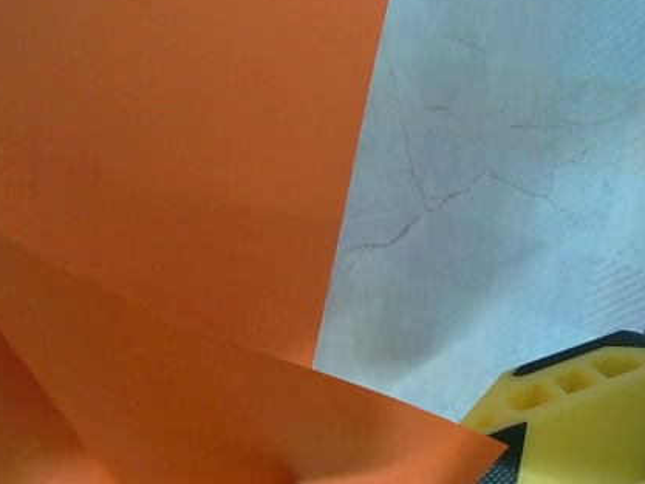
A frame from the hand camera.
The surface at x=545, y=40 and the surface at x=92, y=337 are 17cm apart.
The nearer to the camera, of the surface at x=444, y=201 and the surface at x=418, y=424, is the surface at x=418, y=424.
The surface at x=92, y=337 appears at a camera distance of 8cm.
